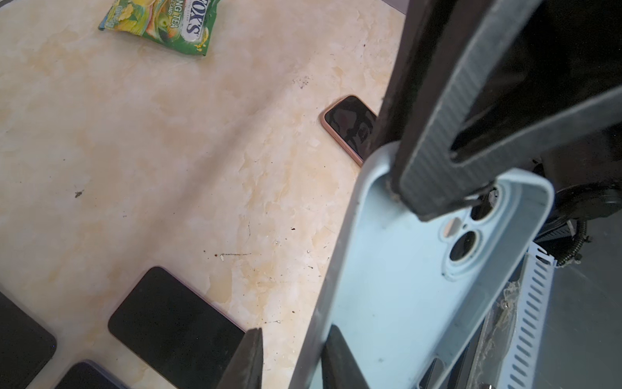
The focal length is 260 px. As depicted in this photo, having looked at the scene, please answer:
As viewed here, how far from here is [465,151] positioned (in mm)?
73

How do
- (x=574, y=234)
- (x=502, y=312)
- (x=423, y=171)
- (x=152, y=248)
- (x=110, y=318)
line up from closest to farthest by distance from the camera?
(x=423, y=171) < (x=110, y=318) < (x=152, y=248) < (x=502, y=312) < (x=574, y=234)

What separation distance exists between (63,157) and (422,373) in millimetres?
405

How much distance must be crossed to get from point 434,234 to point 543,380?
357 millimetres

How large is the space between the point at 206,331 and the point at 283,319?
8.1 centimetres

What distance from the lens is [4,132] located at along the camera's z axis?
0.285 metres

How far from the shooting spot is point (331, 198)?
0.347 meters

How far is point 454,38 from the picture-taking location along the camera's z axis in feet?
0.209

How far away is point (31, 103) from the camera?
0.303m

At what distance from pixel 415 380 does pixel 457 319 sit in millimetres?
38

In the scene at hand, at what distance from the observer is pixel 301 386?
92 mm

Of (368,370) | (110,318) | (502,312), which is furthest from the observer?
(502,312)

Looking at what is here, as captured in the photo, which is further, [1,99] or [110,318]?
[1,99]

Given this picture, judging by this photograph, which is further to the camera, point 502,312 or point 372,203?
point 502,312

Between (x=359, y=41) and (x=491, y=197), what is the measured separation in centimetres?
43.2

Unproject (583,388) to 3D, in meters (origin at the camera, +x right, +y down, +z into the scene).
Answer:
(0.311, 0.209, 0.329)

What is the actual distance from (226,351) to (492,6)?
29.9 centimetres

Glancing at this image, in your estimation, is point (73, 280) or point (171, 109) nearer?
point (73, 280)

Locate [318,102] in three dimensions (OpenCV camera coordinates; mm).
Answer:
(10, -130, 396)

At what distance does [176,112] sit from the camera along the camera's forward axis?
1.120 feet

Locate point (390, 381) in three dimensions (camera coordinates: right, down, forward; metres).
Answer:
(0.038, 0.084, 0.130)

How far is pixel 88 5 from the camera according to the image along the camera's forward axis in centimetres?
37.1

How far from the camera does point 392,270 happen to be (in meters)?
0.103
